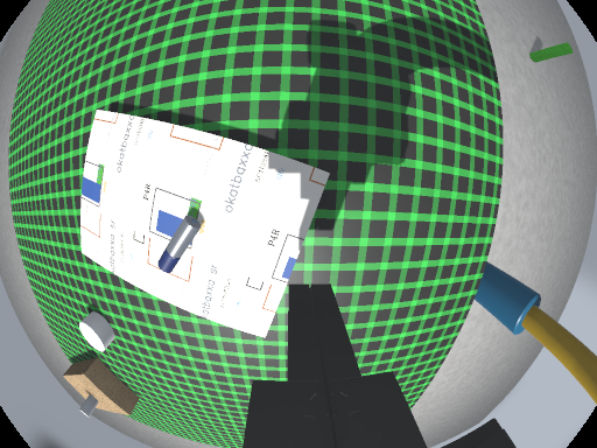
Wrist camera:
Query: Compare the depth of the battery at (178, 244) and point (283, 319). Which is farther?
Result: point (283, 319)
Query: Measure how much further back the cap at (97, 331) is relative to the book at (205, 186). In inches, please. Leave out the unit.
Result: 1.2
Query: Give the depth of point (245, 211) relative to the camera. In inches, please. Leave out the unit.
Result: 5.9
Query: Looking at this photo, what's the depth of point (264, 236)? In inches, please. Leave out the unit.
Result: 6.1
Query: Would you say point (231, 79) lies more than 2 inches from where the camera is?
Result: Yes
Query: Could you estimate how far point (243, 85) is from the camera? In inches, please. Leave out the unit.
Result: 5.7
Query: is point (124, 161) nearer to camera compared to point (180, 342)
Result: Yes
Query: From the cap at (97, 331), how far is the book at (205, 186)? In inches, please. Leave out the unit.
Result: 10.6
